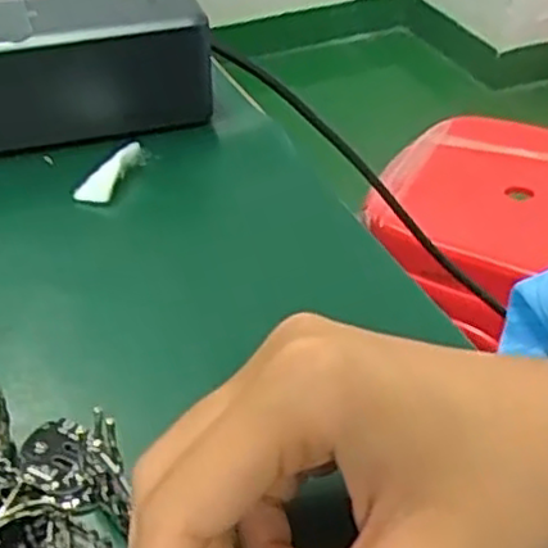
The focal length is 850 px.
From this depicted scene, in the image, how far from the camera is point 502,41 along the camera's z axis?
2.058 metres

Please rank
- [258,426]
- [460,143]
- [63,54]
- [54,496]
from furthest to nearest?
1. [460,143]
2. [63,54]
3. [54,496]
4. [258,426]

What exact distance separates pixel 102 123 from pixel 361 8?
219.1 centimetres

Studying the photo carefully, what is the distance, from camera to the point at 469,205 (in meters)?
0.858

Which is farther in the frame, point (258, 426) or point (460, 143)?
point (460, 143)

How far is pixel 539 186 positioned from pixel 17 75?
64.5 cm

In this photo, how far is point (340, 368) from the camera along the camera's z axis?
0.166 m

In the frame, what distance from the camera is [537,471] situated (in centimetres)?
16.6

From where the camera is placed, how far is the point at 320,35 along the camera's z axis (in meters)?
2.394

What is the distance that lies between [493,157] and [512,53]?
125.0 cm

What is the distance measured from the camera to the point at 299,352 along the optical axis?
16.7 centimetres

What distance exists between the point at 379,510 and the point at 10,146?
26.3 cm

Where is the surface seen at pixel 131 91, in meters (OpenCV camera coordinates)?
(-0.063, -0.080, 0.375)

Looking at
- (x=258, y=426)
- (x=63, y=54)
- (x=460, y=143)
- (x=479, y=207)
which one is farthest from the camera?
(x=460, y=143)

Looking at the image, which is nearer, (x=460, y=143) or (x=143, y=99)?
(x=143, y=99)

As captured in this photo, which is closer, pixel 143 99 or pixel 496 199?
pixel 143 99

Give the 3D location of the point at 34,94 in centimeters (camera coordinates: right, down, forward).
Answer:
(-10.3, -7.7, 36.1)

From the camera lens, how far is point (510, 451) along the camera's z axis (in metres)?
0.166

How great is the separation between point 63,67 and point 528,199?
611 mm

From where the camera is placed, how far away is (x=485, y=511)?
0.538 feet

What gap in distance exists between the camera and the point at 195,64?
1.219ft

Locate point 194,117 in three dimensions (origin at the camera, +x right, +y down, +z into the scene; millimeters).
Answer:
(-37, -72, 389)
